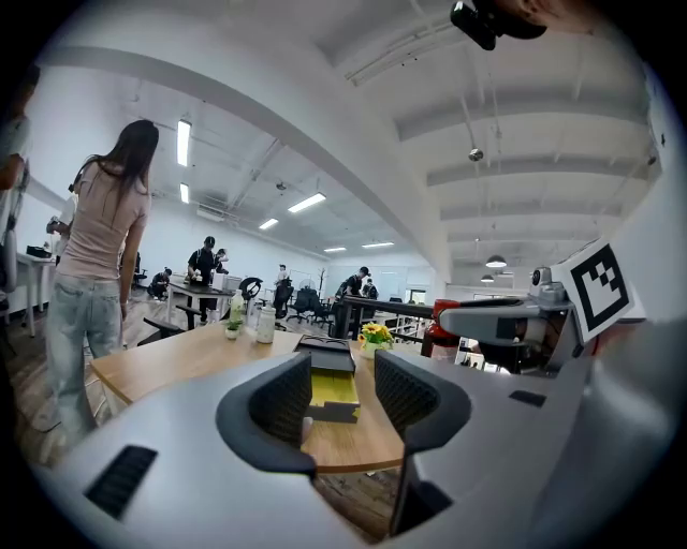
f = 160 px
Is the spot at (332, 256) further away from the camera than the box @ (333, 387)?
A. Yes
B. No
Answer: A. Yes
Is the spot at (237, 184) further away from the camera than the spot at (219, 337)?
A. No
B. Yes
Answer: B. Yes
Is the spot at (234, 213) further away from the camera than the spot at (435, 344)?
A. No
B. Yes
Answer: B. Yes
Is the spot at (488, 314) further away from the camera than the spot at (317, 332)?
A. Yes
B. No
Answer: B. No
